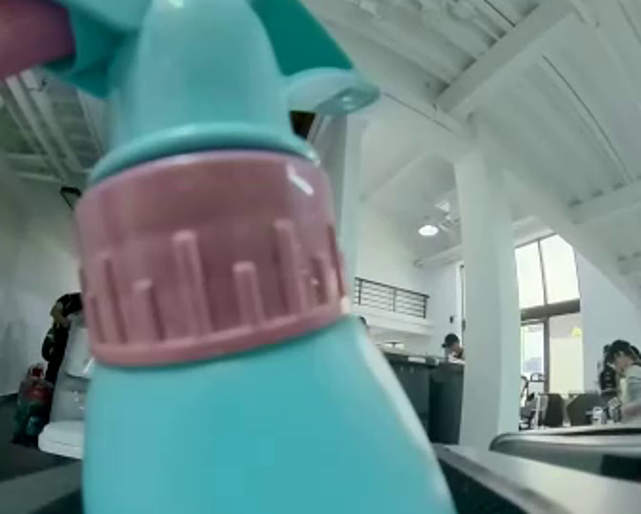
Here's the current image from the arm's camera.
depth of the point at (445, 211)

About 7.12 metres

Would you say the point at (392, 234) or the point at (508, 134) is farther from the camera?

The point at (392, 234)

does the point at (508, 350) sit further than 2 metres away from the lens
Write 1 for yes and 0 for no.

0

From where this photo was taken, how far away is the point at (477, 138)?

About 1.82 metres

camera to the point at (361, 65) distance pls

About 1.48 metres

Find out if the point at (510, 375) is farther than 0.9 metres from the camera
Write 1 for yes and 0 for no.

1

How far would I have to move to get from the point at (508, 134) to the point at (445, 211) in a straight line?

About 5.45 metres

